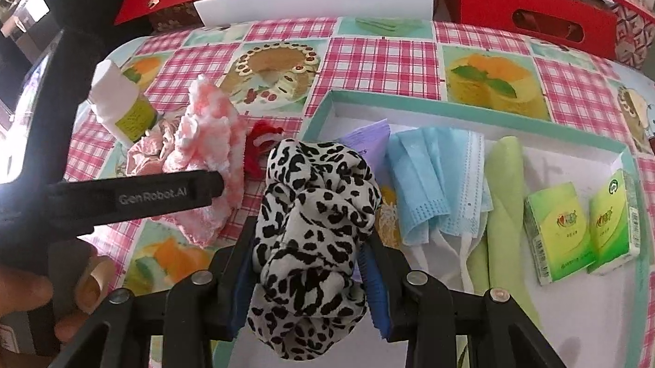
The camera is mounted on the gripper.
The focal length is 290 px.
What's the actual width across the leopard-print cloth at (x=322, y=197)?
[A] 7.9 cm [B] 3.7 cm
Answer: B
